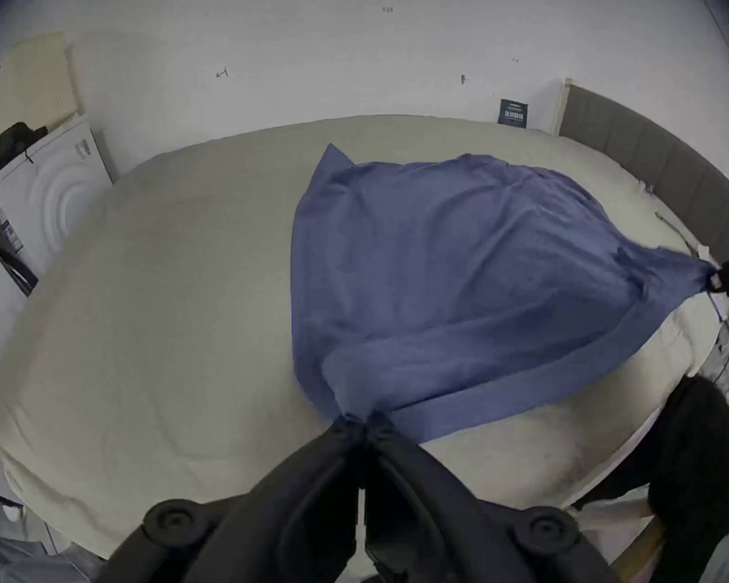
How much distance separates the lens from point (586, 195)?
0.440m

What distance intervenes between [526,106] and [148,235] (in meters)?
1.571

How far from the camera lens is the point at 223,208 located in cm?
40.5

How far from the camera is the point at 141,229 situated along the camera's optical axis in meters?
0.392

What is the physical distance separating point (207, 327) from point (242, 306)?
4.6 centimetres

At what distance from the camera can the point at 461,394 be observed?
0.182m

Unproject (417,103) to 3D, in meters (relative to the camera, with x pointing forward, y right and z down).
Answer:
(0.938, 0.221, -0.799)

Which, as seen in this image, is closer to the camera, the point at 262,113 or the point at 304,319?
the point at 304,319

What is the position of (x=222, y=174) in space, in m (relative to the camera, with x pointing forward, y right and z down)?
(0.516, -0.321, -0.268)

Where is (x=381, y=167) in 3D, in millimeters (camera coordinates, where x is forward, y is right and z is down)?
(451, 30, -226)

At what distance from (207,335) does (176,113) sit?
3.638 feet

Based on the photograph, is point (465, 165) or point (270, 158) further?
point (270, 158)

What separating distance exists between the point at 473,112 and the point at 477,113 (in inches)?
0.92

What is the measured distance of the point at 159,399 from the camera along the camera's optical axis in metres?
0.191

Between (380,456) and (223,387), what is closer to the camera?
(380,456)

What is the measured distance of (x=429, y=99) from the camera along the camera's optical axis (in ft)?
3.054

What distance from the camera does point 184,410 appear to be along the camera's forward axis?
0.614 feet

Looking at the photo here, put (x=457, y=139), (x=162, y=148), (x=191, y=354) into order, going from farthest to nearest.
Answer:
1. (x=162, y=148)
2. (x=457, y=139)
3. (x=191, y=354)

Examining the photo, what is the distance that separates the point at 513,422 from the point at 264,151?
75.4cm

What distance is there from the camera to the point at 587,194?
441 mm

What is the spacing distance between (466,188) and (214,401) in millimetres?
462

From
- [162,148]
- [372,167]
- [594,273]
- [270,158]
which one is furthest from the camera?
[162,148]

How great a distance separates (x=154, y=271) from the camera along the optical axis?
308 mm
